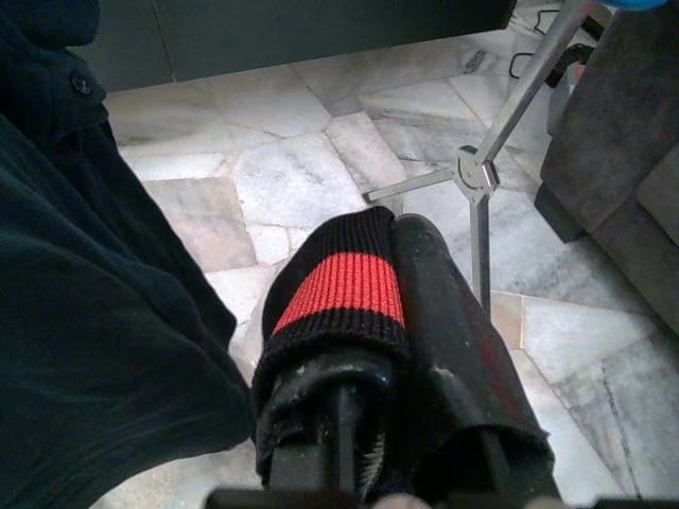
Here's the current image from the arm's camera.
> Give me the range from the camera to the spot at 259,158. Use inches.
40.2 in.
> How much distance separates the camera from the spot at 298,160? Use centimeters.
102.7 cm.
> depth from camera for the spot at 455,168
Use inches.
25.0 in.
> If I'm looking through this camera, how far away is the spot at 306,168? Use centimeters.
101.6 cm.
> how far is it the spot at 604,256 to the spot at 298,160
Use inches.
28.4 in.
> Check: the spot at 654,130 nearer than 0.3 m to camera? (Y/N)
N.
